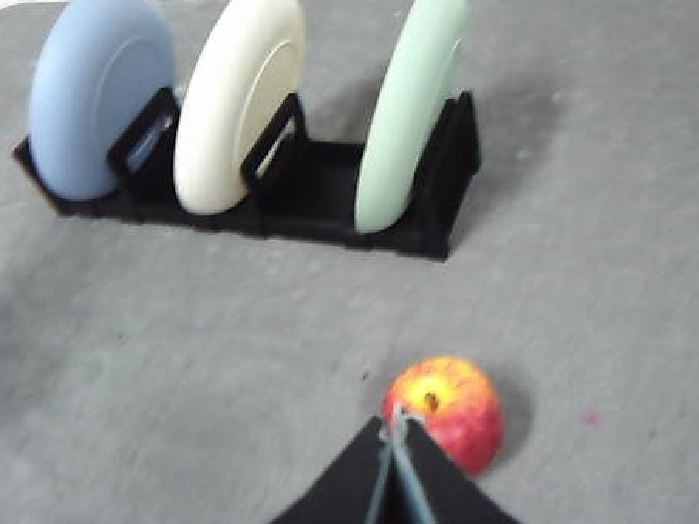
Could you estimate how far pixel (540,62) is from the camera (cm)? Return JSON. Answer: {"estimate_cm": 68.9}
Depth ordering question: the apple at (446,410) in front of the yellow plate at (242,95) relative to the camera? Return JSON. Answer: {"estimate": true}
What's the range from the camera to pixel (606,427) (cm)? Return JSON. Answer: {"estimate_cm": 42.8}
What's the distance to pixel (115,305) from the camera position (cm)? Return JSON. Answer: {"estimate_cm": 61.3}
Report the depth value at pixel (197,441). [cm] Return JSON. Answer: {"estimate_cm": 49.9}
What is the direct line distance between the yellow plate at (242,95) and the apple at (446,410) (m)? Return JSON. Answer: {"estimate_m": 0.271}
